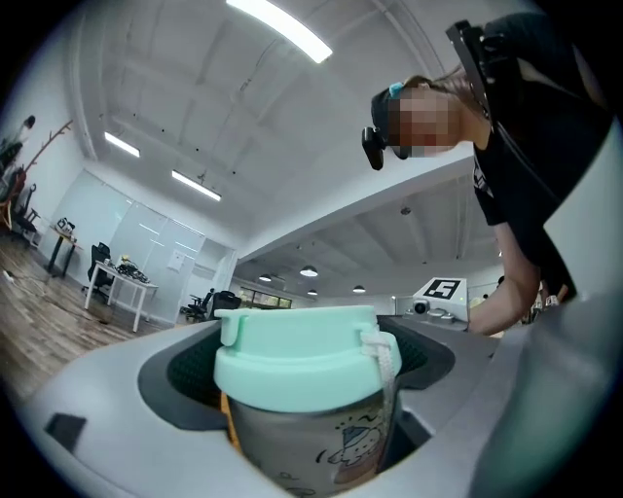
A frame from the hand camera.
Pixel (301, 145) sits 248.5 centimetres from the camera.
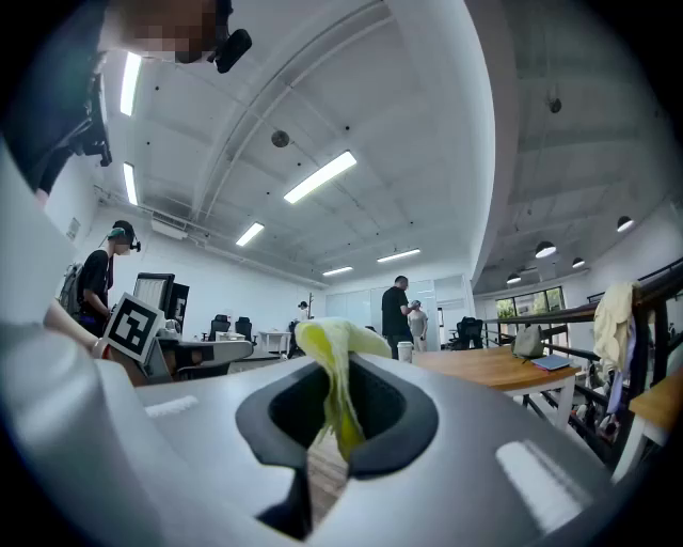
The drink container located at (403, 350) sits 84.9 centimetres from the camera.
